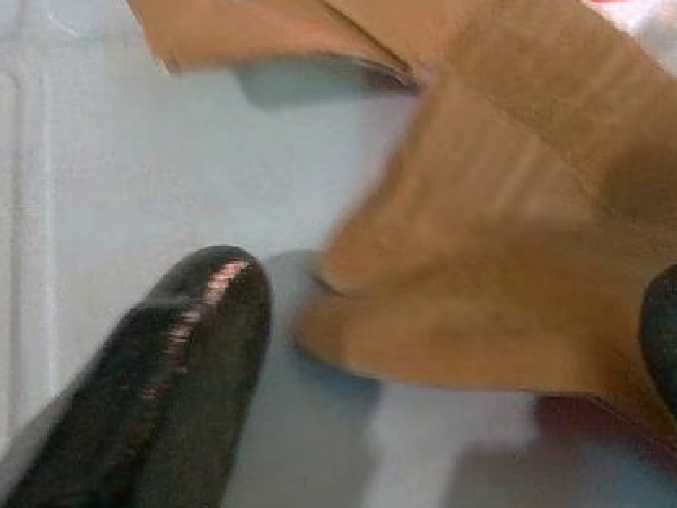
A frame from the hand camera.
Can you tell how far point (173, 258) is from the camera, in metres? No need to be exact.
roughly 0.11m
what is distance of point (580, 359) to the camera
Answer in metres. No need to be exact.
roughly 0.10m
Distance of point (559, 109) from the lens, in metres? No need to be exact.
roughly 0.14m
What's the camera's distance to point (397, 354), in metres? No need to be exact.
roughly 0.10m
